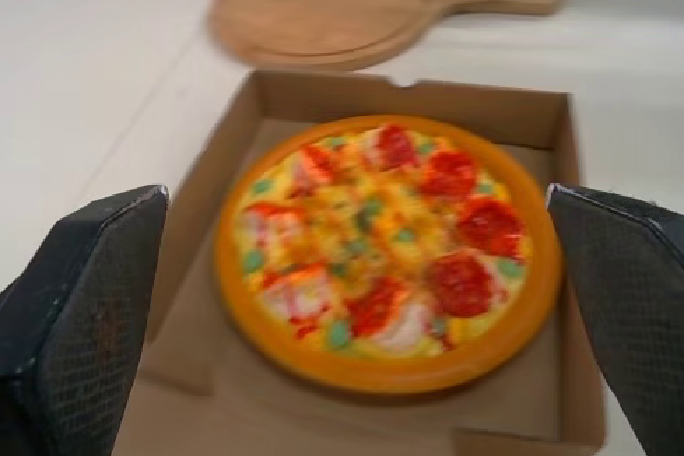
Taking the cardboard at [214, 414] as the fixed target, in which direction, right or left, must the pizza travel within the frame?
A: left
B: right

A: left

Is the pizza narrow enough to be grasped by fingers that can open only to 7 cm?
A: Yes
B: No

B: No

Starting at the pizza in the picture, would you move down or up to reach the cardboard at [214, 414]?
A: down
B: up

A: down

